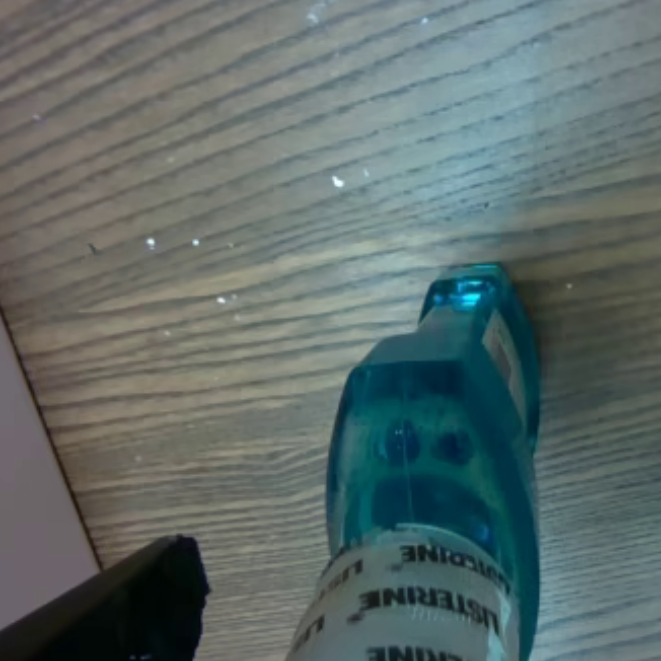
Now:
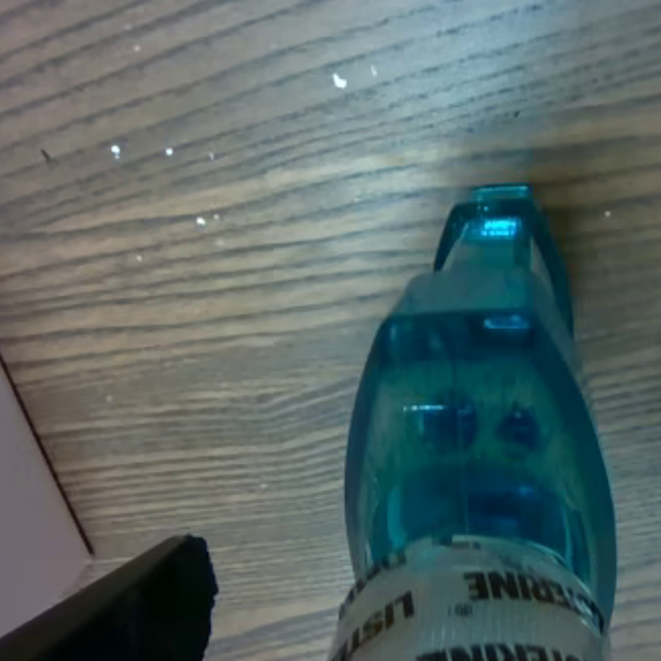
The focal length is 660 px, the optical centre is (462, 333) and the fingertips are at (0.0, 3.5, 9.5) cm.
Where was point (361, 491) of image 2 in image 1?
[336, 500]
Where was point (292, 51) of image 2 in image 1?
[298, 159]
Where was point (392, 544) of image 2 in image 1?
[353, 533]
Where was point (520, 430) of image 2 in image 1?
[449, 449]
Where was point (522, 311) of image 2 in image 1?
[455, 359]
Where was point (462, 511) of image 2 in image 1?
[408, 508]
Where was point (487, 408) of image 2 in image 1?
[425, 433]
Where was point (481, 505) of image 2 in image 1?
[418, 502]
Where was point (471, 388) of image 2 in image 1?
[413, 418]
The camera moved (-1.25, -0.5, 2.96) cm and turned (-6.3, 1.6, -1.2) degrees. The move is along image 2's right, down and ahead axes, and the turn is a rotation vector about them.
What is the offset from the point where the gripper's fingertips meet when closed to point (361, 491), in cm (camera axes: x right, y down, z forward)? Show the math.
Match in image 1: (336, 500)
Lens distortion: small
With the camera's turn undone = (336, 500) rotated by (6.3, -1.6, 1.2) degrees = (317, 423)
Parallax in y = 423 - 491 = -68 px
Pixels from centre = 423 - 333 = 90 px
Depth = (focal length * move down - pixels from centre * move ahead) / parallax = (660 * (-0.5) - 90 * 2.96) / (-68) = (-330 - 266.4) / (-68) = -596.4 / (-68) = 8.8 cm
Right of the camera = (x - centre x) * depth / focal length = (361 - 462) * 8.8 / 660 = -1.3 cm
Down from the camera = (y - centre y) * depth / focal length = (491 - 333) * 8.8 / 660 = 2.1 cm
From the fingertips = (right, down, depth) - fingertips = (-1.3, 2.1, 8.8) - (0.0, 3.5, 9.5) = (-1.3, -1.4, -0.7) cm
Would closing now pinch that exact spot? maybe
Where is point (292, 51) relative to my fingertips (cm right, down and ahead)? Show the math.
Match in image 1: (298, 159)
Lens distortion: small
With the camera's turn undone = (298, 159) rotated by (6.3, -1.6, 1.2) degrees = (276, 73)
Parallax in y = 73 - 51 = 22 px
Pixels from centre = 73 - 333 = -260 px
Depth = (focal length * move down - pixels from centre * move ahead) / parallax = (660 * (-0.5) - (-260) * 2.96) / 22 = (-330 - (-769.6)) / 22 = 439.6 / 22 = 20.0 cm
Right of the camera = (x - centre x) * depth / focal length = (292 - 462) * 20.0 / 660 = -5.2 cm
Down from the camera = (y - centre y) * depth / focal length = (51 - 333) * 20.0 / 660 = -8.5 cm
From the fingertips = (right, down, depth) - fingertips = (-5.2, -8.5, 20.0) - (0.0, 3.5, 9.5) = (-5.2, -12.0, 10.5) cm
Would closing now pinch that exact spot? no
